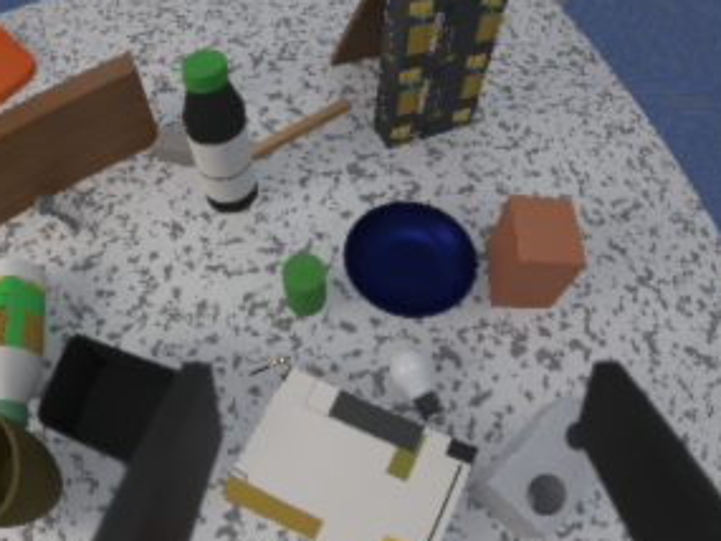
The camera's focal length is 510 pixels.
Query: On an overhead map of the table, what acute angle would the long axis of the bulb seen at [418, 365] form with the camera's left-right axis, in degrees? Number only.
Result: 68
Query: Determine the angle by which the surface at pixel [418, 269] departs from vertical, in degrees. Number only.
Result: 90
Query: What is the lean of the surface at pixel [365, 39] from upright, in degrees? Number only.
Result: 29
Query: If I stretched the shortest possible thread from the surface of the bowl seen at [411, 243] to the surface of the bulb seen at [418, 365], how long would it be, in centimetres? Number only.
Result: 2
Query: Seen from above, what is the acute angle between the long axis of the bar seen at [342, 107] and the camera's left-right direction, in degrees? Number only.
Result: 39
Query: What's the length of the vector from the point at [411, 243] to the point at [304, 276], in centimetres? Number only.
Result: 10
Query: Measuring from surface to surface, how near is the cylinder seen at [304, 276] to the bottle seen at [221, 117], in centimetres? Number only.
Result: 8
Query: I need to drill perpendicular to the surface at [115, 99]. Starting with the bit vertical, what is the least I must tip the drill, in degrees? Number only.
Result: 90
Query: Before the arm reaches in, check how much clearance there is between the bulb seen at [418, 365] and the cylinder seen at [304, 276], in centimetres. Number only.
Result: 6
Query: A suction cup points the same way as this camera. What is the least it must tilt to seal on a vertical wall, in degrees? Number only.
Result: 61
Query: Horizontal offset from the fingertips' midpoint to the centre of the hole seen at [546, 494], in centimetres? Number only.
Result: 11
